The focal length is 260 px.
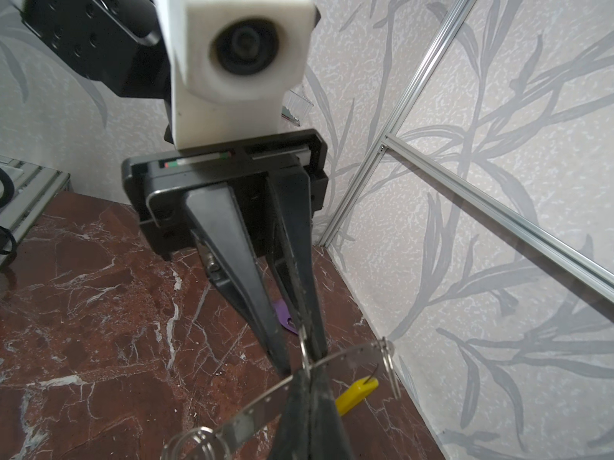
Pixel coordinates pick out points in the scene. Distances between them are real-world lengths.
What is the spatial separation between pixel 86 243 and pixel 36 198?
14.5 centimetres

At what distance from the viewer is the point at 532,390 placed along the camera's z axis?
43.5 cm

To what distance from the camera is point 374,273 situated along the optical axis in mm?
761

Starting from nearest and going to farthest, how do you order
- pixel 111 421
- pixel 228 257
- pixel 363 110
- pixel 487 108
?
pixel 228 257 → pixel 111 421 → pixel 487 108 → pixel 363 110

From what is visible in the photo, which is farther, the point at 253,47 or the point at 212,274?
the point at 212,274

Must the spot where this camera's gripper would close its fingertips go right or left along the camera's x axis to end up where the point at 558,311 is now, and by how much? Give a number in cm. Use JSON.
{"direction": "right", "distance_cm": 41.7}

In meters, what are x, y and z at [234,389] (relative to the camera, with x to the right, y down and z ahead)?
(-0.112, 0.231, 0.398)

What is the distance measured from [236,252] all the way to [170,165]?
0.053 metres

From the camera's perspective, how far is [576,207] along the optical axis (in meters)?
0.433

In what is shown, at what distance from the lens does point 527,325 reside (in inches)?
17.98

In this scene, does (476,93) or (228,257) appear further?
(476,93)

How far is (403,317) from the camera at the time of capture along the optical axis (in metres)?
0.656

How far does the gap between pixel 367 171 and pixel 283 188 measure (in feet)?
2.485

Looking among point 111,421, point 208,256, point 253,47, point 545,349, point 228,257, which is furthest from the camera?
point 545,349

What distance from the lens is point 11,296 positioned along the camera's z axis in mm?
353

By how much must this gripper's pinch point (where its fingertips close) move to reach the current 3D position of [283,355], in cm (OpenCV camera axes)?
(-0.8, -0.5, 0.7)

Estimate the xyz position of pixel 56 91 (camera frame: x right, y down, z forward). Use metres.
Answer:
(-0.496, -0.259, 0.512)

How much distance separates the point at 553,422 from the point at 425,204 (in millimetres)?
439

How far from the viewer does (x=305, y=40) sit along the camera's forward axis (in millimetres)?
82

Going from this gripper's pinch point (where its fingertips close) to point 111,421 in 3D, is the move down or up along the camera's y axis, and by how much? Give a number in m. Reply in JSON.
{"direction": "down", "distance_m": 0.161}

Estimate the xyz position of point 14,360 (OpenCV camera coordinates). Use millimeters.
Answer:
(-348, 145, 303)

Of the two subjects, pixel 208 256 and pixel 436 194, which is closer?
pixel 208 256

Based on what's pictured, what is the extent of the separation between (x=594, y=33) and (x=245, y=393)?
0.818m

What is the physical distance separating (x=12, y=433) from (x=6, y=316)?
0.146m

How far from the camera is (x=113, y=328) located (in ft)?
1.257

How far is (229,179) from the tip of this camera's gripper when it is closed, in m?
0.085

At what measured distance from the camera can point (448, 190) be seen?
2.035 feet
